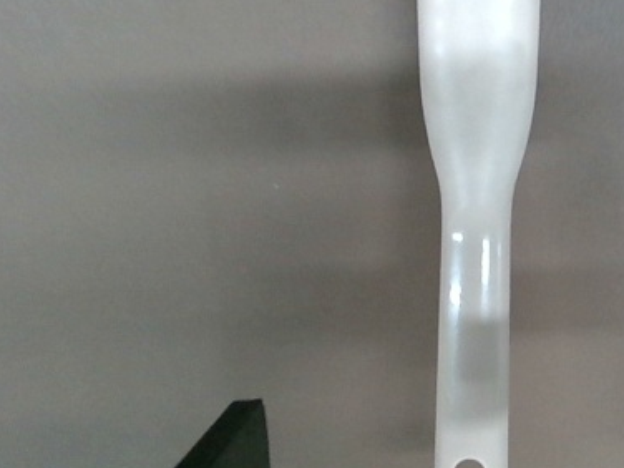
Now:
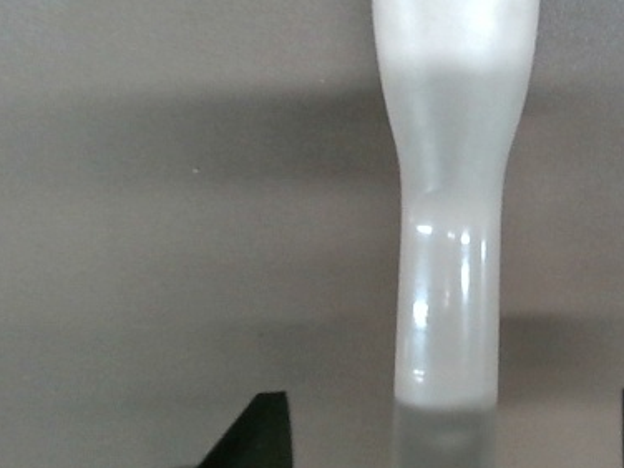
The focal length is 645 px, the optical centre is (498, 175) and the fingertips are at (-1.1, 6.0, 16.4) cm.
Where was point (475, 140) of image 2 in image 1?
[494, 149]
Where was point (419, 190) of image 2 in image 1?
[450, 197]
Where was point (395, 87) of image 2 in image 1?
[432, 96]
